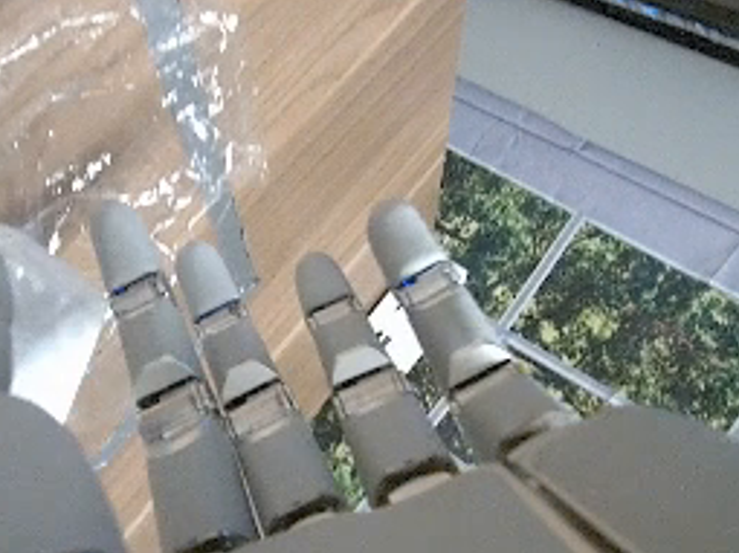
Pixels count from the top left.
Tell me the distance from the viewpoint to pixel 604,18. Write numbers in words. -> one hundred seventy-seven centimetres
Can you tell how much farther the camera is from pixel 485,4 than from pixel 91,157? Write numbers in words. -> one hundred fifty-six centimetres
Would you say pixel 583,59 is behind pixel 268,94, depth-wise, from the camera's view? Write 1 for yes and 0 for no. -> 1
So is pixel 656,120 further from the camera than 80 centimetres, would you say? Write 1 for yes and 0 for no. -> 1
